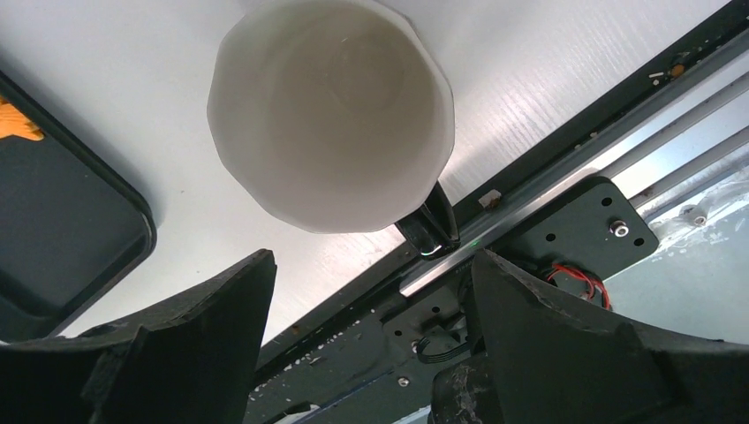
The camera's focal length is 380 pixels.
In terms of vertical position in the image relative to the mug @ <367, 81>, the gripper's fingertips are further down.
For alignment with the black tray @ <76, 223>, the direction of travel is left.
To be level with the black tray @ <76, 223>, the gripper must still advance 10 centimeters.
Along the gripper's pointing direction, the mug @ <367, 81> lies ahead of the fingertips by 11 centimeters.
